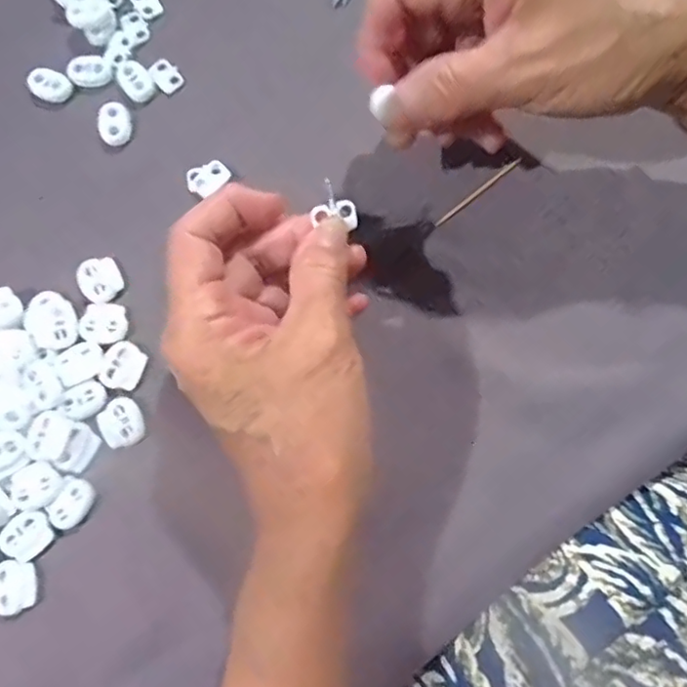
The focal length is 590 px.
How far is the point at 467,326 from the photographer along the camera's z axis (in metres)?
0.281

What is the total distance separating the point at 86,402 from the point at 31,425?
0.024m

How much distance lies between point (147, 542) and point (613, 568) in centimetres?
20.7

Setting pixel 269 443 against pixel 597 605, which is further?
pixel 597 605

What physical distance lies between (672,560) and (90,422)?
26.1cm

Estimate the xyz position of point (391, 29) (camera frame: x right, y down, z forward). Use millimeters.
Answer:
(18, -120, 227)

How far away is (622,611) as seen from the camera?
24.3 centimetres

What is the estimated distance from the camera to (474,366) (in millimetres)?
276

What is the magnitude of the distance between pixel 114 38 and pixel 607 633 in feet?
1.194

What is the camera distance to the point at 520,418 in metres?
0.271

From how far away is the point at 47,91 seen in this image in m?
0.301

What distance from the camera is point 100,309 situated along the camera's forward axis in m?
0.281

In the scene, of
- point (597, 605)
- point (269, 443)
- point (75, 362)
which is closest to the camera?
point (269, 443)

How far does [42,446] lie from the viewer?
0.863 ft

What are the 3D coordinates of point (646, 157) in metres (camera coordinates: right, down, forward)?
(0.150, -0.092, 0.294)

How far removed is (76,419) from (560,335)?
0.227 meters

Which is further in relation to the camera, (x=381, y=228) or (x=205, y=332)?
(x=381, y=228)

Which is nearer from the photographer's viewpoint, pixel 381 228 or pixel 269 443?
pixel 269 443

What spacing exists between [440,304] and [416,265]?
2.2 centimetres

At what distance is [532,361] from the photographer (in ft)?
0.912

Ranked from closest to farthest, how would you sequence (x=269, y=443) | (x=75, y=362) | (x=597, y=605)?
(x=269, y=443) < (x=597, y=605) < (x=75, y=362)

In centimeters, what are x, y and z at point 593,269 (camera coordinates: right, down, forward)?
(12.2, -3.6, 28.9)

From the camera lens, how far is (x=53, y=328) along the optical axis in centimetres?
27.4
